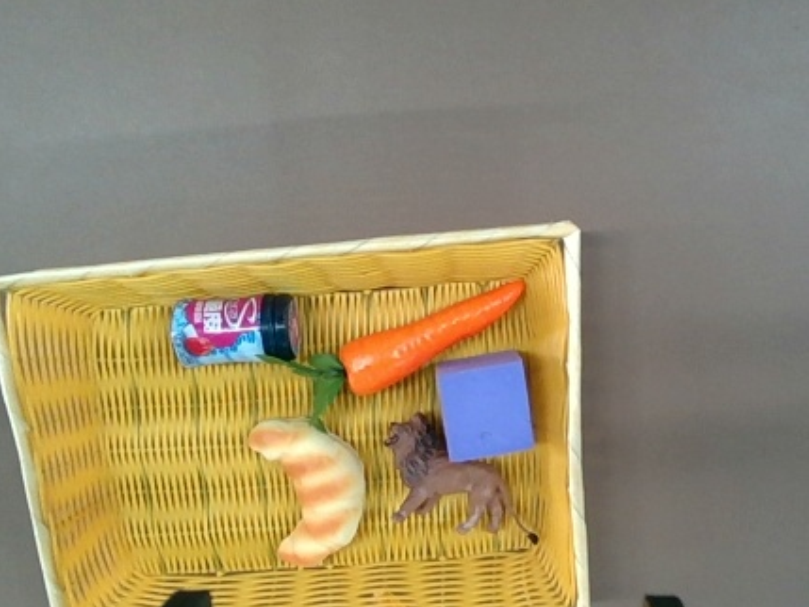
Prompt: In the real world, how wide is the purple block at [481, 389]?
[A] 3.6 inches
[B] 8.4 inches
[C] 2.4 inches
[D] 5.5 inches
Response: C

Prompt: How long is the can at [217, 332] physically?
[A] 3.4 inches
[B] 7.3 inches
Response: A

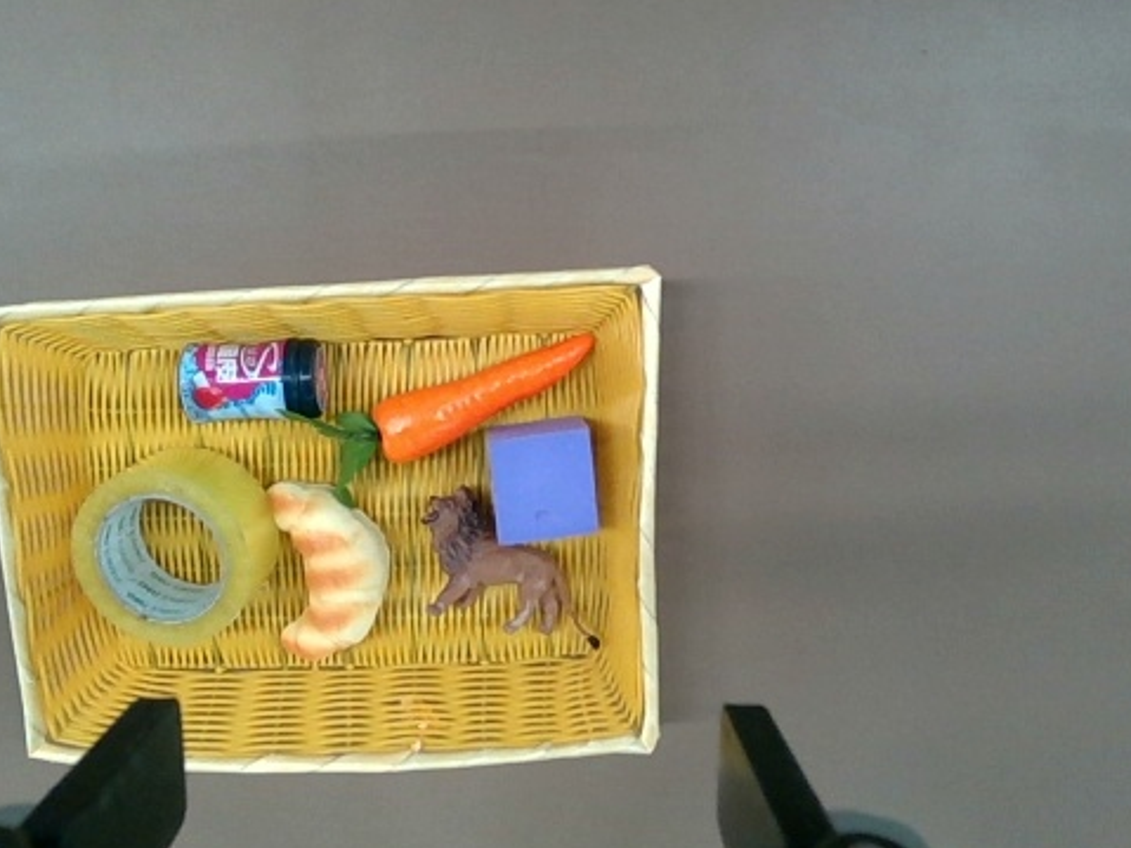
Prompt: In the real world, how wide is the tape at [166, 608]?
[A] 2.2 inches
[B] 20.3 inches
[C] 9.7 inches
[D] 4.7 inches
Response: D

